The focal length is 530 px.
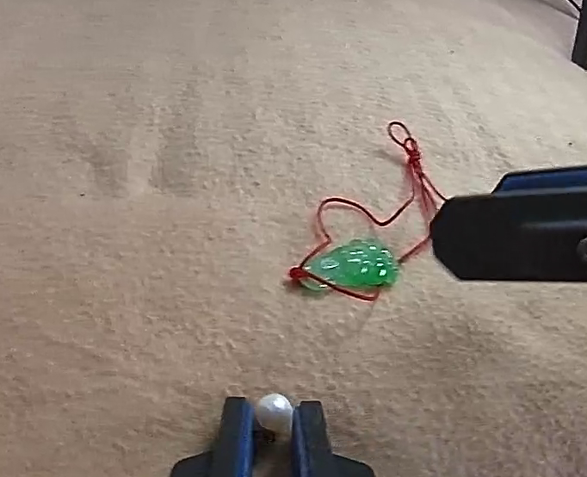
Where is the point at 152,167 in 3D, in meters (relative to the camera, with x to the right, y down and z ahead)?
(-0.046, -0.024, 0.169)

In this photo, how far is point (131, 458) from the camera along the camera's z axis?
0.355 feet

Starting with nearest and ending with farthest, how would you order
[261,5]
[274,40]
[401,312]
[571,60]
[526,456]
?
[526,456] < [401,312] < [274,40] < [261,5] < [571,60]

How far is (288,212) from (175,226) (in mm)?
36

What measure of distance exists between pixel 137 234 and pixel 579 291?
5.96 inches

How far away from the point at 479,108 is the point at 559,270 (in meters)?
0.159

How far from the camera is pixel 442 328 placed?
5.87 inches

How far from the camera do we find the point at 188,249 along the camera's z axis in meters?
0.150

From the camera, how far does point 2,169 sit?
0.157 meters

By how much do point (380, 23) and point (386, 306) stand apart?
0.189m

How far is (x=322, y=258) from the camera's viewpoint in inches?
6.13

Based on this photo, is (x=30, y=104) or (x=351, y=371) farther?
(x=30, y=104)

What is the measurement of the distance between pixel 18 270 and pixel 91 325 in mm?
29

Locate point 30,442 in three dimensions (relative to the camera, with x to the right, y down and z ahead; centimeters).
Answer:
(-6.1, 4.6, 10.5)

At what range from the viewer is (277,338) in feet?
0.448

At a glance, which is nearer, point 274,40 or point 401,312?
point 401,312

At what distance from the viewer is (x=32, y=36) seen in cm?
21.2

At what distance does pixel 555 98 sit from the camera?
26.9cm

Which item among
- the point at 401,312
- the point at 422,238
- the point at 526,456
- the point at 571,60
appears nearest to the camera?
the point at 526,456

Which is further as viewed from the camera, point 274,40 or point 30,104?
point 274,40

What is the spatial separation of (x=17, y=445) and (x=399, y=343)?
0.337 feet

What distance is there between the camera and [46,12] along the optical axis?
229mm

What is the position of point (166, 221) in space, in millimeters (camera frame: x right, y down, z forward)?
(-38, -5, 155)
